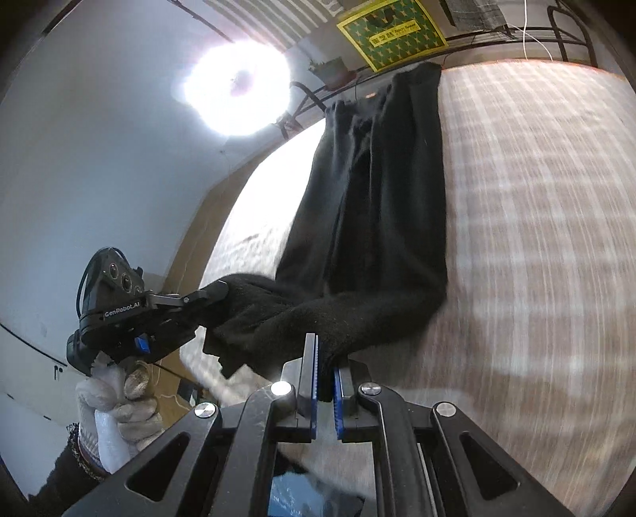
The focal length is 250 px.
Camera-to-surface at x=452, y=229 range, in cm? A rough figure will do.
The distance between the lens and the surface at x=452, y=229 is 17cm.
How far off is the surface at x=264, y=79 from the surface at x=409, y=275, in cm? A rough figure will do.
The distance from the surface at x=409, y=275 to the surface at x=264, y=79 is 72cm.
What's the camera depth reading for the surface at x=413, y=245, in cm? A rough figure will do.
Looking through the camera, the surface at x=413, y=245 is about 18cm away.
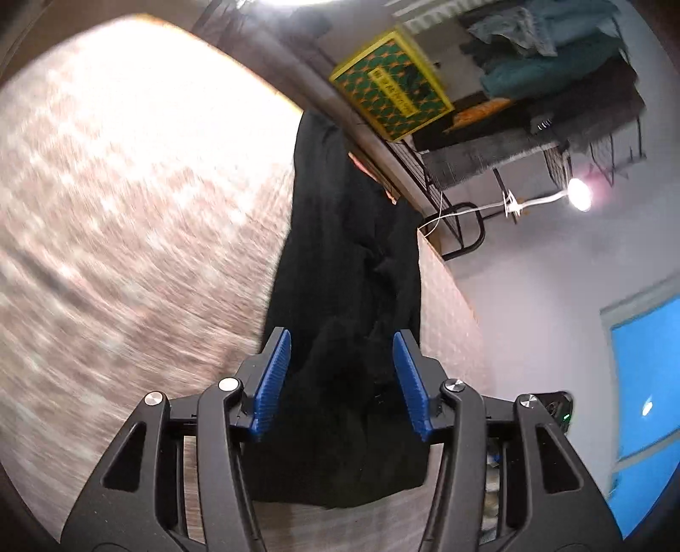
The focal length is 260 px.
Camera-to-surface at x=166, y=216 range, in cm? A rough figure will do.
The distance between the lens and the surface at x=166, y=216 is 15cm.
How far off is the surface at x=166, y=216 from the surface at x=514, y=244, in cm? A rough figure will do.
The distance from the surface at x=514, y=244 to the surface at x=166, y=216 is 158cm.
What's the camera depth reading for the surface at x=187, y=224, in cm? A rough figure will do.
Looking through the camera, the surface at x=187, y=224 is about 17cm away.
